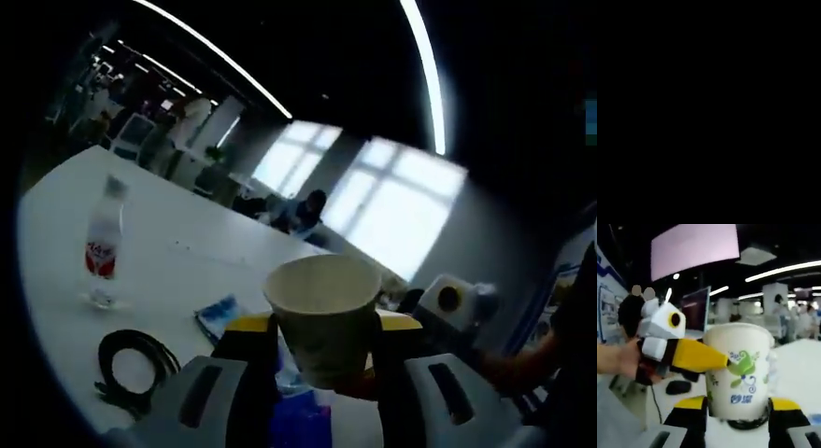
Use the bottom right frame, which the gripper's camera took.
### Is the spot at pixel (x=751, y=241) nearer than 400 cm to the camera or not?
yep

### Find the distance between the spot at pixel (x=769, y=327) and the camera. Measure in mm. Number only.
2848

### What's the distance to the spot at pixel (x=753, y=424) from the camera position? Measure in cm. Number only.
22.8

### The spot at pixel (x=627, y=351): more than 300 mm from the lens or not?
nope

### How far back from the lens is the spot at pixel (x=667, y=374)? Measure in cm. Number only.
19.3

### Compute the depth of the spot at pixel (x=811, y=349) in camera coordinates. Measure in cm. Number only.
62.6

